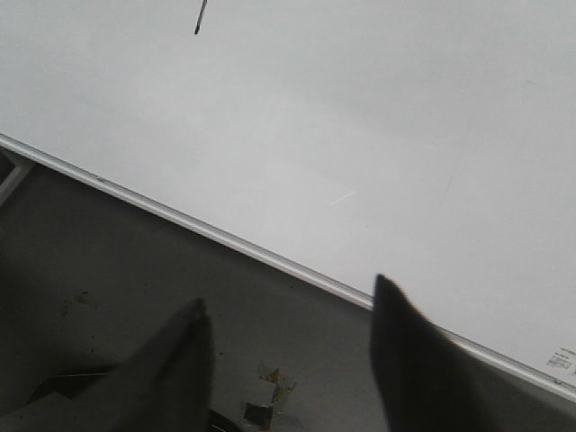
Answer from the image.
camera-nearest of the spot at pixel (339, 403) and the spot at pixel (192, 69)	spot at pixel (192, 69)
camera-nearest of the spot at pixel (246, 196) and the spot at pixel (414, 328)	spot at pixel (414, 328)
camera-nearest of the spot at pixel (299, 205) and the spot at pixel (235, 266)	spot at pixel (299, 205)
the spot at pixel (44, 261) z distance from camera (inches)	49.1
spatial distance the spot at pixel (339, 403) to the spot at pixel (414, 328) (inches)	44.4
